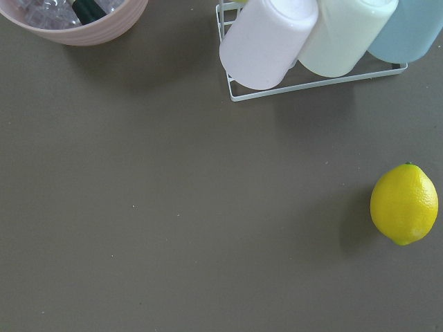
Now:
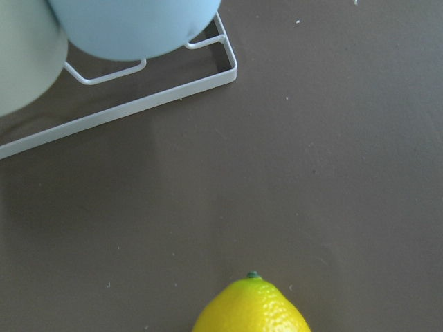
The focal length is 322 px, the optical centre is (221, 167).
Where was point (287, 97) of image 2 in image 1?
[427, 87]
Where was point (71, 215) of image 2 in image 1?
[310, 127]
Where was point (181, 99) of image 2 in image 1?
[370, 78]
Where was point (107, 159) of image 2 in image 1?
[329, 103]
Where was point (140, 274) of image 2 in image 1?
[342, 160]
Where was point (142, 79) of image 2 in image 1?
hidden
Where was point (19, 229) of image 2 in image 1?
[283, 130]
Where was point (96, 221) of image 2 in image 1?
[322, 132]
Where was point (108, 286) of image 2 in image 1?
[326, 163]
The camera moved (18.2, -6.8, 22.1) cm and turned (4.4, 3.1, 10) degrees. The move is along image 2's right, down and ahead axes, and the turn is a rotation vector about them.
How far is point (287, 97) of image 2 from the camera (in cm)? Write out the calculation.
In image 1: (427, 87)
Lens distortion: small
With the camera's turn undone = (427, 87) rotated by (-4.4, -3.1, -10) degrees = (386, 84)
Shift in x = 386 - 287 = 99 px
Pixels from centre = 386 - 221 = 165 px
Depth = (focal length × move right - pixels from centre × move ahead) / shift = (322 × 18.2 - 165 × 22.1) / 99 = (5860.4 - 3646.5) / 99 = 2213.9 / 99 = 22.4 cm
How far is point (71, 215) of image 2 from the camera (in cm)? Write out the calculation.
In image 1: (310, 127)
Lens distortion: small
With the camera's turn undone = (310, 127) rotated by (-4.4, -3.1, -10) degrees = (285, 139)
Shift in x = 285 - 71 = 214 px
Pixels from centre = 285 - 221 = 64 px
Depth = (focal length × move right - pixels from centre × move ahead) / shift = (322 × 18.2 - 64 × 22.1) / 214 = (5860.4 - 1414.4) / 214 = 4446 / 214 = 20.8 cm
